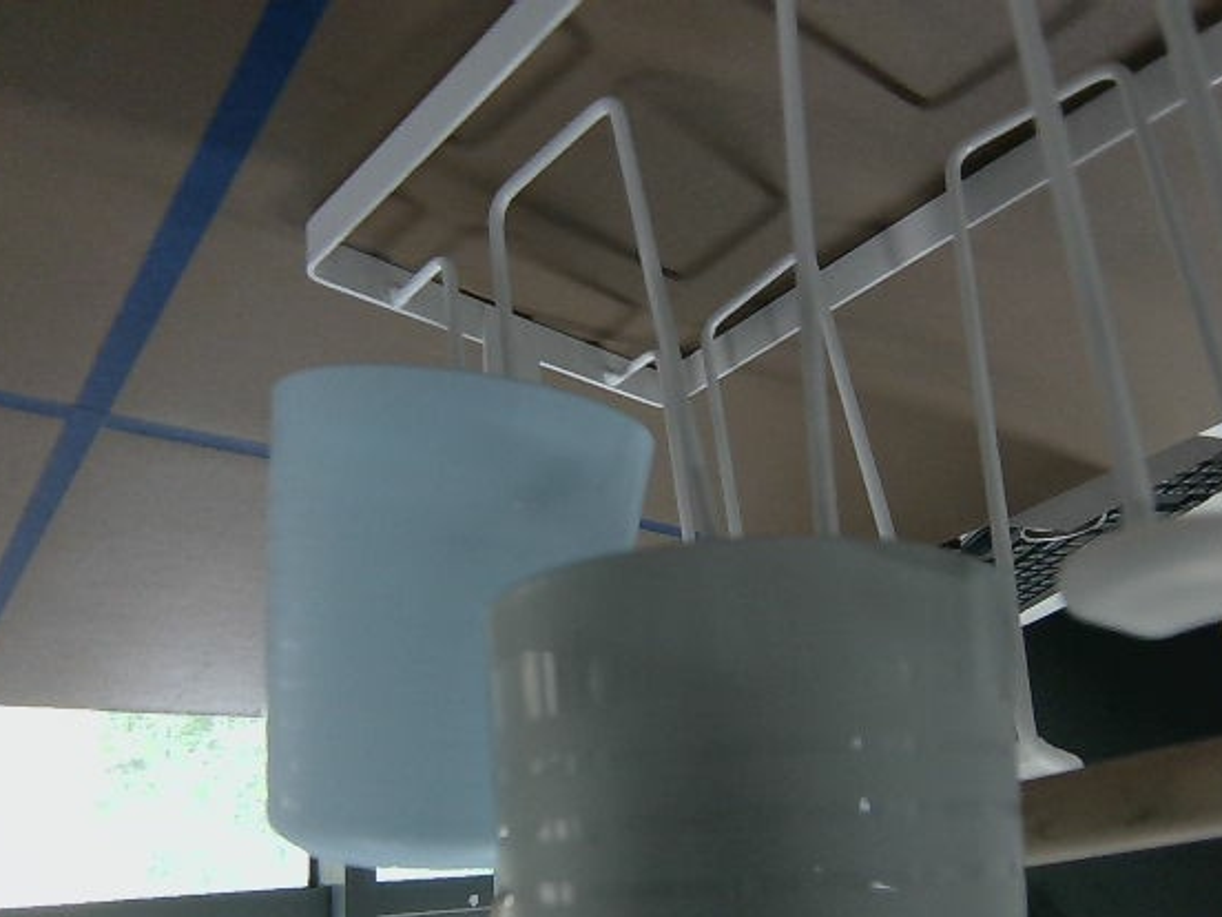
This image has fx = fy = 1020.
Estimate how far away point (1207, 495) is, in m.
0.784
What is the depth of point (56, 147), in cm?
22.8
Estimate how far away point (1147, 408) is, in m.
0.423
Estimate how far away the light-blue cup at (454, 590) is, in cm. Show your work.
Actual span ≈ 8.3 cm
Edge pixels: (442, 866), (465, 373)
Span in pixels = √((465 − 442)² + (866 − 373)²) = 494 px
Depth = focal length × actual span ÷ span in pixels = 1020 × 8.3 ÷ 494 = 17.1 cm
